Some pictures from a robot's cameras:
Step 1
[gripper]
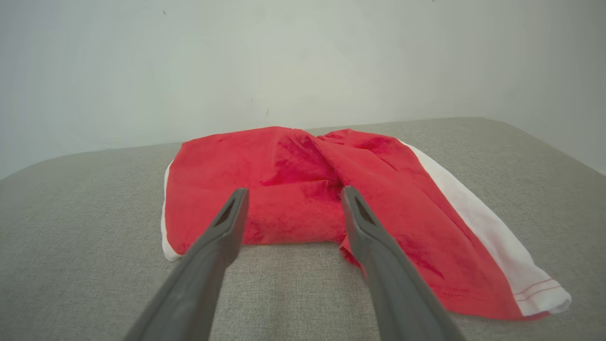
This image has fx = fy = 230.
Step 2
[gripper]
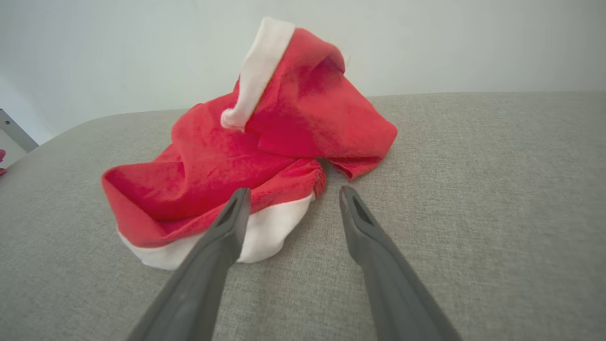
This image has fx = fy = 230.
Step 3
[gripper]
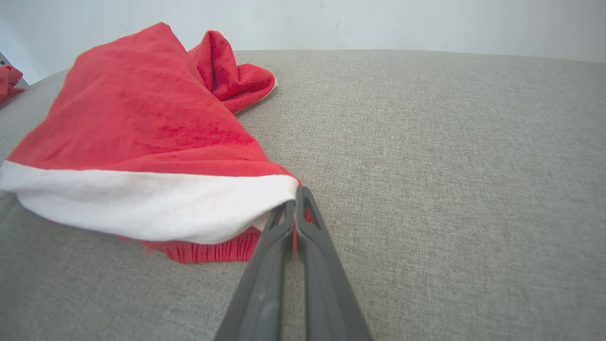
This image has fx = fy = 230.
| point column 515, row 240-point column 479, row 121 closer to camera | Point column 515, row 240 |
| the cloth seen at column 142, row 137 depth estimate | 5 in |
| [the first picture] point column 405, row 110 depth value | 24 in |
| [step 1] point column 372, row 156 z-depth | 9 in |
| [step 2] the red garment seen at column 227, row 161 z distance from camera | 6 in |
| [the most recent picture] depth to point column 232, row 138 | 6 in |
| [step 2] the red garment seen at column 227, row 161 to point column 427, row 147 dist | 6 in |
